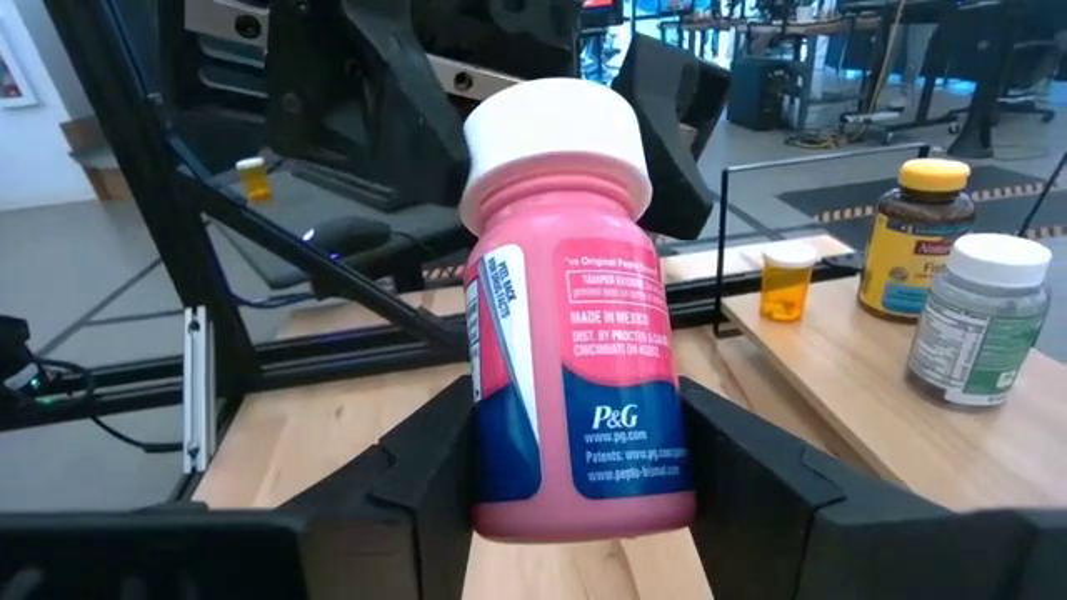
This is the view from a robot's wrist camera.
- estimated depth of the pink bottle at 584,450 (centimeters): 7.9
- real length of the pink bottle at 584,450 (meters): 0.079
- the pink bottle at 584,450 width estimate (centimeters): 3.5
